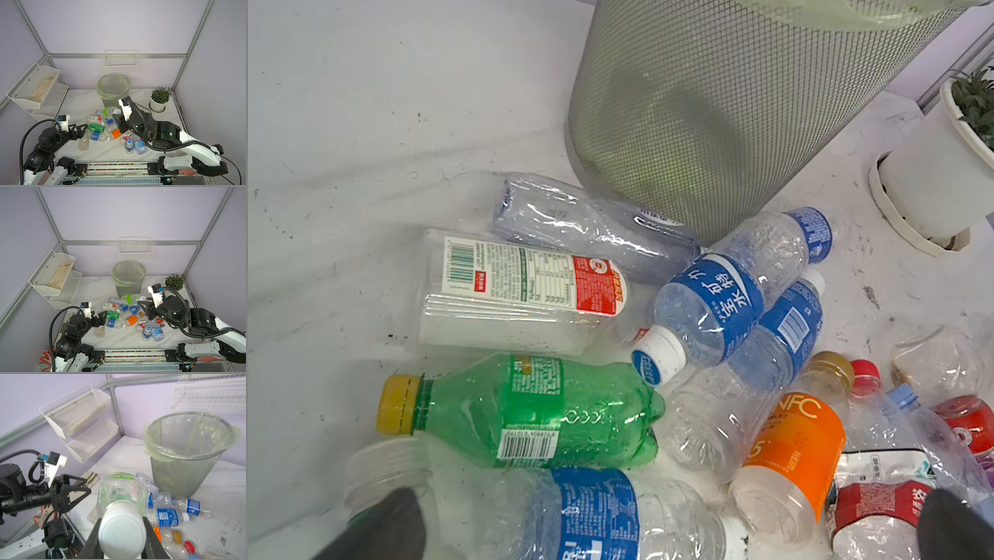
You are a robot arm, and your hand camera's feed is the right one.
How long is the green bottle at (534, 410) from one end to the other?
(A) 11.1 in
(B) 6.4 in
B
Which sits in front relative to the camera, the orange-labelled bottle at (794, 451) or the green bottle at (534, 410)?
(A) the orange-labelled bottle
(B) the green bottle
B
